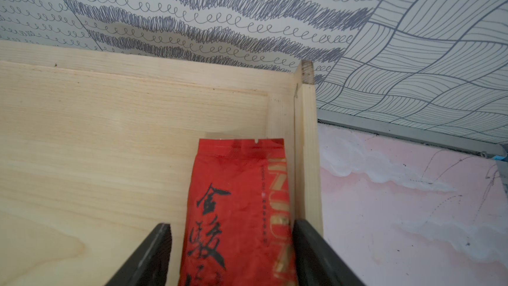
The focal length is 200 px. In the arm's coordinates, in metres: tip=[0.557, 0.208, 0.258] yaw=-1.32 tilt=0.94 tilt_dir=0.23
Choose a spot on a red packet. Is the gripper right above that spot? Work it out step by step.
Red packet: pixel (237, 250)
Where the gripper would land: (231, 232)
Gap right in the image ≈ 0.004 m
Gap up in the image ≈ -0.006 m
Image right, in the arm's axes = (cos(yaw), sin(yaw)) = (cos(-1.32), sin(-1.32)) = (0.248, -0.969)
Image up, in the arm's axes = (-sin(yaw), cos(yaw)) = (0.969, 0.248)
Move = gap right × image right + gap up × image up = 0.004 × (0.248, -0.969) + (-0.006) × (0.969, 0.248) = (-0.005, -0.005) m
Target = tip + move = (0.557, 0.208) + (-0.005, -0.005) = (0.552, 0.203) m
Distance to move = √((-0.005)² + (-0.005)²) = 0.007 m
Lined up (within 0.02 m)? 0.007 < 0.02, so yes
